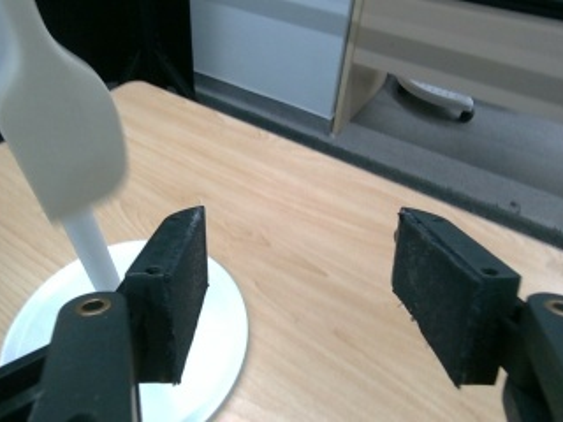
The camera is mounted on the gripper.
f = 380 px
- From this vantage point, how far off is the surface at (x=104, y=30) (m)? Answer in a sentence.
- It's about 1.56 meters away.
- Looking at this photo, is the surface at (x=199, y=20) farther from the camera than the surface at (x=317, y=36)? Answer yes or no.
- Yes
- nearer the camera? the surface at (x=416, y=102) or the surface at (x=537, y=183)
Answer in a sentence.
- That's the surface at (x=537, y=183).
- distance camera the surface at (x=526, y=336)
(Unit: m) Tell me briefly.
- Around 0.06 meters.
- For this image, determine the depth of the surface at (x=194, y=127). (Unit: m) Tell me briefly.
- About 0.58 meters from the camera.
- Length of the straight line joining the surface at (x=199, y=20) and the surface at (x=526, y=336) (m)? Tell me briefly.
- Straight line: 1.78 meters.
